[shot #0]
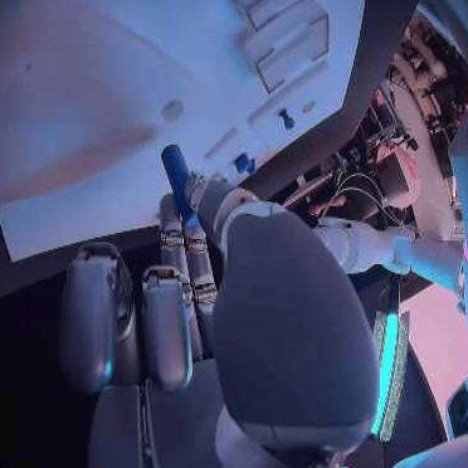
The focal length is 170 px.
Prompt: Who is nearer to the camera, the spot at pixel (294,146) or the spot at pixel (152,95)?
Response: The spot at pixel (152,95).

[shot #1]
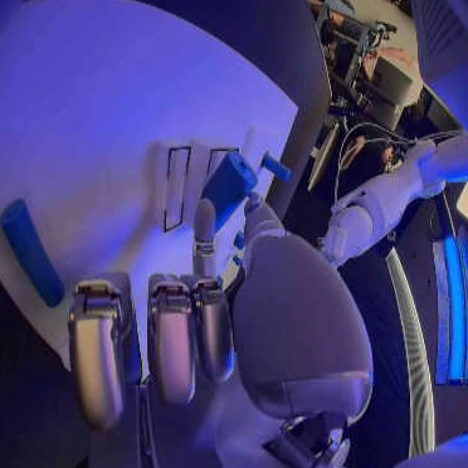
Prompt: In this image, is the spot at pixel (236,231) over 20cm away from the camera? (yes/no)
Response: Yes.

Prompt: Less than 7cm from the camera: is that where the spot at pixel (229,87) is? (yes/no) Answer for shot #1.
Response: No.

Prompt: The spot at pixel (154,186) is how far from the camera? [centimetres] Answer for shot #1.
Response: Around 11.3cm.

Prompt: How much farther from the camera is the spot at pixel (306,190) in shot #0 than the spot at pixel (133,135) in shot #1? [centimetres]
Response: 161.3cm.

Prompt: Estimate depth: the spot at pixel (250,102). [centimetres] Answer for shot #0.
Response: Around 16.3cm.

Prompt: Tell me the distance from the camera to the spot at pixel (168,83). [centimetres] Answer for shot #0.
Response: Around 9.9cm.

